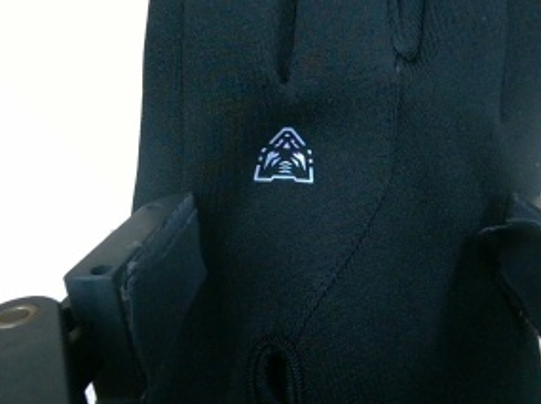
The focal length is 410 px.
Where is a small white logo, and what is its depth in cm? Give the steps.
Location: (285, 156)
Endpoints: (259, 155), (312, 155)
Apparent size = 312 - 259 = 53 px
Actual size ≈ 1.3 cm
Depth = focal length * actual size / apparent size = 410 * 1.3 / 53 = 10.1 cm
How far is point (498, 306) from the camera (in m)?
0.10
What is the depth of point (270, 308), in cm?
9.4
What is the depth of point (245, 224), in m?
0.10
